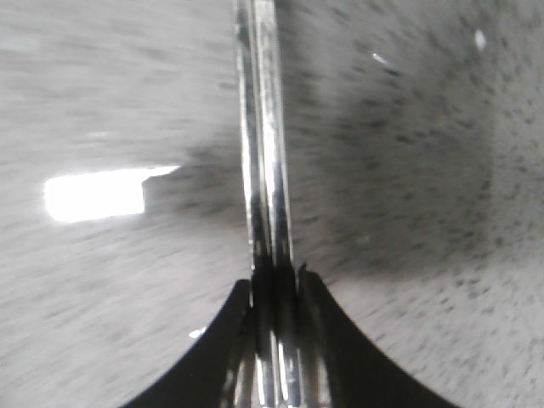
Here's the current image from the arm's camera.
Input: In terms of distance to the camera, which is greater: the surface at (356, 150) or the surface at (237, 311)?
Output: the surface at (356, 150)
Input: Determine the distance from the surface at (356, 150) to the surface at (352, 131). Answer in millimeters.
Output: approximately 7 millimeters
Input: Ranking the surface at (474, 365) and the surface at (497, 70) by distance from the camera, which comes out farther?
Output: the surface at (474, 365)
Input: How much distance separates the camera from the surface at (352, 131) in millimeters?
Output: approximately 133 millimeters
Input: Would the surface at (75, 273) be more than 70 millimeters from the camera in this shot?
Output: yes
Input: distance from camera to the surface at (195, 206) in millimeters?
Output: approximately 142 millimeters
